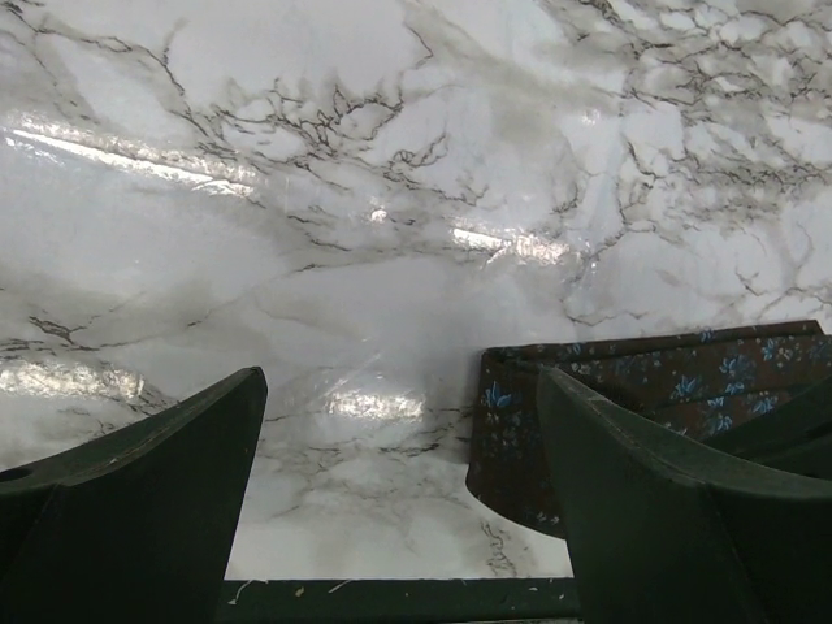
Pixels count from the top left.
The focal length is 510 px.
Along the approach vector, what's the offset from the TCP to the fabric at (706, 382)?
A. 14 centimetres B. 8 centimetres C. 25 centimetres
B.
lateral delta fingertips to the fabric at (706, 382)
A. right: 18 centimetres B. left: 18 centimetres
A.
